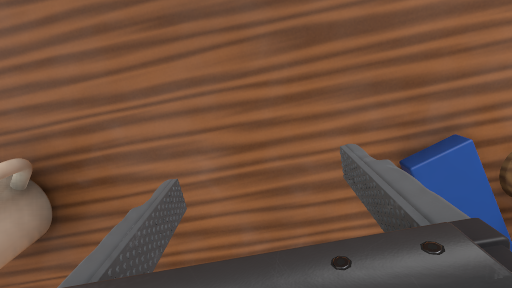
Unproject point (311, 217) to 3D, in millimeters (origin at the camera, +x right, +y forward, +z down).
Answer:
(51, 247, 67)

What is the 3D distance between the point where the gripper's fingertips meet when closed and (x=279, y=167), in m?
0.054

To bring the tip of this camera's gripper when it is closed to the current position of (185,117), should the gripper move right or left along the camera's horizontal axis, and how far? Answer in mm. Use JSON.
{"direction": "left", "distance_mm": 62}

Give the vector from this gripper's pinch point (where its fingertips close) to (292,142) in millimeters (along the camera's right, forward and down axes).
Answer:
(28, 45, -25)

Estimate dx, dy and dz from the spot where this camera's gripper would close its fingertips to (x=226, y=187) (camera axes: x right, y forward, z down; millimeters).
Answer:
(-29, 57, 15)

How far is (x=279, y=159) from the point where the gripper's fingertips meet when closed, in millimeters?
53

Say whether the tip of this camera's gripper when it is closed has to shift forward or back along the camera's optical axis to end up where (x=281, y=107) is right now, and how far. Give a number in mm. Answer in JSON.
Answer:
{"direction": "forward", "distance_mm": 37}

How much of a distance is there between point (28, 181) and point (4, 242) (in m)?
0.050

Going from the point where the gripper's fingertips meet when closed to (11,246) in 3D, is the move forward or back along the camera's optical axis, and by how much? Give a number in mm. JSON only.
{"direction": "forward", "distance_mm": 25}

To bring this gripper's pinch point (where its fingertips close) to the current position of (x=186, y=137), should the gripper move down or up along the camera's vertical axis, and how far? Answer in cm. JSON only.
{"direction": "up", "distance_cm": 2.9}

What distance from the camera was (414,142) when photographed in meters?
0.226

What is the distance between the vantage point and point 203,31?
20.8 cm

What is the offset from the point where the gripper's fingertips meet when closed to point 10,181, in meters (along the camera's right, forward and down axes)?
(-0.210, 0.044, 0.008)

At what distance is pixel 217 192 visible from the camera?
243 mm

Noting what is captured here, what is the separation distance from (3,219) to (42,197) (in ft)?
0.125

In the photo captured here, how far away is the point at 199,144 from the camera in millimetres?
232

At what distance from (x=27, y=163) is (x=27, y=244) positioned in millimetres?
74

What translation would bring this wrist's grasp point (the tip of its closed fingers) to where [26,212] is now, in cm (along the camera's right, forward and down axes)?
(-19.2, 3.9, 3.3)

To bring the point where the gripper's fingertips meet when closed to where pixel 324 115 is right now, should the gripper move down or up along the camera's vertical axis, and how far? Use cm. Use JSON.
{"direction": "up", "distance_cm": 4.7}

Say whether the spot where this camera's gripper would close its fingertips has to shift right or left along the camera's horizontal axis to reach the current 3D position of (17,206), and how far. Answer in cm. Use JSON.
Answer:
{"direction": "left", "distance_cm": 19.5}
